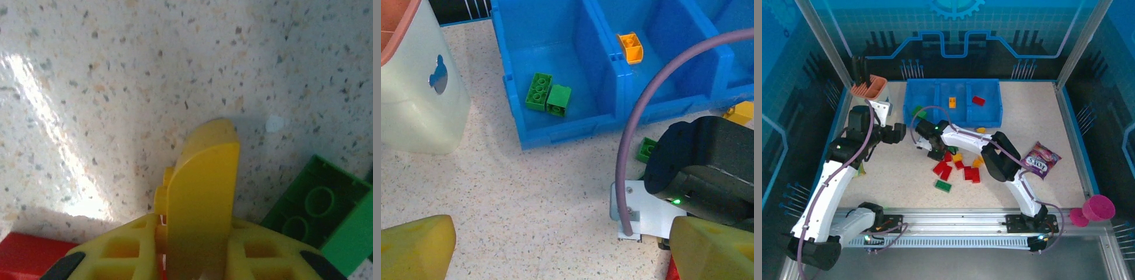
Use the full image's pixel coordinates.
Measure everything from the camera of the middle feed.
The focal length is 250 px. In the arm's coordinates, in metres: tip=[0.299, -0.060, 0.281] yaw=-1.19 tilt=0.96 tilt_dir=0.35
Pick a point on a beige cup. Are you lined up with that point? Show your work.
Beige cup: pixel (396, 91)
Going straight down, the gripper lands at: (552, 259)
Offset right in the image ≈ -0.161 m
Offset up in the image ≈ 0.140 m
Image right, in the arm's axes = (cos(yaw), sin(yaw)) = (cos(-1.19), sin(-1.19)) = (0.372, -0.928)
Image up, in the arm's axes = (-sin(yaw), cos(yaw)) = (0.928, 0.372)
Move = offset right * image right + offset up * image up = -0.161 * (0.372, -0.928) + 0.140 * (0.928, 0.372) = (0.070, 0.201) m
Target = tip + move = (0.299, -0.060) + (0.070, 0.201) = (0.369, 0.141) m
Length of the move = sqrt(0.070^2 + 0.201^2) = 0.213 m
Lined up (within 0.02 m)? 0.213 >= 0.02, so no
